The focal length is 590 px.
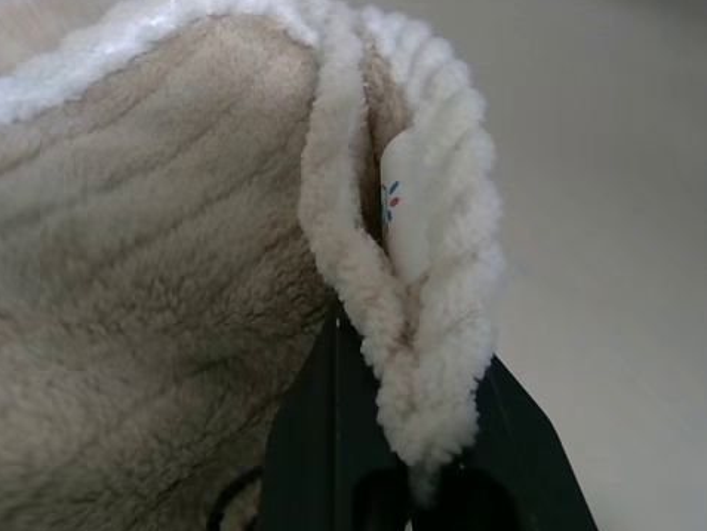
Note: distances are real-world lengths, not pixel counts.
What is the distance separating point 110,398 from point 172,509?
0.67 inches

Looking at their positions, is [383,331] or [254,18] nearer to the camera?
[383,331]

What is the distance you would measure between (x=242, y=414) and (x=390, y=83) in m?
0.06

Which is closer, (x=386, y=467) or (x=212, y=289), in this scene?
(x=386, y=467)

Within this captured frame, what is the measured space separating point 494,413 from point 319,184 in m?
0.04

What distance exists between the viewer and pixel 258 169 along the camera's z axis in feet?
0.32

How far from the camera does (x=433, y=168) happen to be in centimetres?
8.1

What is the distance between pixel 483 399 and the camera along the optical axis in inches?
2.58

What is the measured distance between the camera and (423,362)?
0.217ft

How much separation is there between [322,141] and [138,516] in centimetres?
6.0

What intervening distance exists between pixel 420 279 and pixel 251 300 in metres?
0.03

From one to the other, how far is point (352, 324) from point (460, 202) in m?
0.02

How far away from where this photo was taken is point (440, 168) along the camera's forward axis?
0.263 ft

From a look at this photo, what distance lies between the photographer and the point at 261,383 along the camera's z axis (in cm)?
8.3

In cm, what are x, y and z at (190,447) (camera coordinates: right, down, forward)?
(-2.2, 2.5, 7.9)

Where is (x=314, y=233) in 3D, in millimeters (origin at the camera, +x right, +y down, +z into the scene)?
(-6, -5, 83)

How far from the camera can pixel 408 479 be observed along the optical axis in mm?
61

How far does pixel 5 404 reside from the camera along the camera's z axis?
0.07m

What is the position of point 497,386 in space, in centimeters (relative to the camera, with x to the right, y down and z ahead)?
(1.6, 1.4, 6.6)

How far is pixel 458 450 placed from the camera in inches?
2.43
